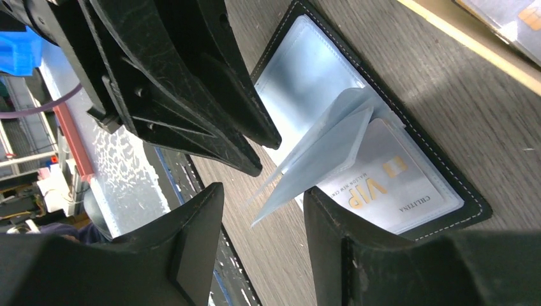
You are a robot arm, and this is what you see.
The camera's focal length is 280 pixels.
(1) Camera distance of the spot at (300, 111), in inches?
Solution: I'd estimate 7.3 in.
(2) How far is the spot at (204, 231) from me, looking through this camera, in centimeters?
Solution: Roughly 10.5 cm.
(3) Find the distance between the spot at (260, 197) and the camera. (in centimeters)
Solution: Maybe 25.3 cm.
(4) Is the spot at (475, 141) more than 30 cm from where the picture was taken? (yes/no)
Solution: no
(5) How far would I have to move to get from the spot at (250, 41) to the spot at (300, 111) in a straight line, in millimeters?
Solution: It comes to 71 mm.
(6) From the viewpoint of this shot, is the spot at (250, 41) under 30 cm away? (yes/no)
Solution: yes
